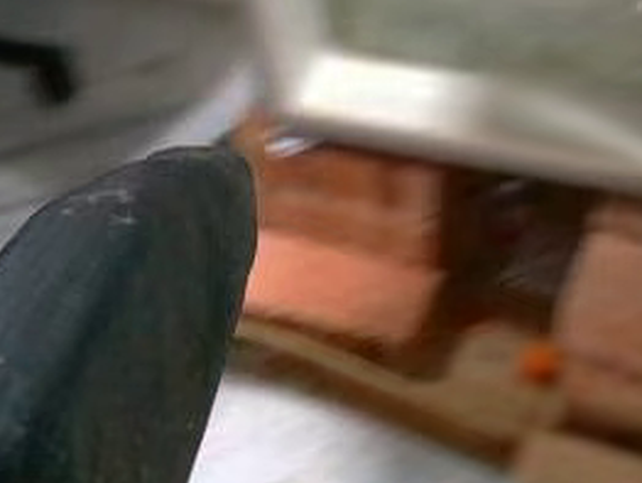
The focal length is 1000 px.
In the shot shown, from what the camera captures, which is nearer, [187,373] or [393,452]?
[187,373]

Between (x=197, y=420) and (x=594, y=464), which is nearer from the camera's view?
(x=197, y=420)

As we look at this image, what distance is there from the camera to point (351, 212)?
3.170ft

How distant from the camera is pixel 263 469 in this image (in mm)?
930

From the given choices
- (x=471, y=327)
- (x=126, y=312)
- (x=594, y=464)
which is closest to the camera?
(x=126, y=312)

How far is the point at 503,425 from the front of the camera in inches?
35.39

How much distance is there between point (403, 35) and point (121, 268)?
33.27 inches

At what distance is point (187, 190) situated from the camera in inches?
3.45

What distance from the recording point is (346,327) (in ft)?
3.084

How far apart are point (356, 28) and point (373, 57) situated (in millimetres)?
32

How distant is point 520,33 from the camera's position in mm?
849

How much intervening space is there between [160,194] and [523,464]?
0.799m

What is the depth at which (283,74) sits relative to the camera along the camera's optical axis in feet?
2.855

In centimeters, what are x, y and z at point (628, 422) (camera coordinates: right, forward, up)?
(26.2, 84.0, -15.7)

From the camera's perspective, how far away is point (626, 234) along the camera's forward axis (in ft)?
2.706

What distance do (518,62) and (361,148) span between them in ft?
0.527

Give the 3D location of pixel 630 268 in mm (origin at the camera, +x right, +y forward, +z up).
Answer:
(256, 807, -25)

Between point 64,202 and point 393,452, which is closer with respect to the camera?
point 64,202

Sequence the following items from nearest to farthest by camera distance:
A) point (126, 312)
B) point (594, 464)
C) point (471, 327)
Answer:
point (126, 312), point (594, 464), point (471, 327)

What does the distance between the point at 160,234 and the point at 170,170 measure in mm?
11

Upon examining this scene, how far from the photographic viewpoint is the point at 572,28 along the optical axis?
82.7cm

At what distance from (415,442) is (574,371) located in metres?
0.174

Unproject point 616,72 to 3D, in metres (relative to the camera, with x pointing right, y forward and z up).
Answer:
(0.257, 0.841, 0.146)
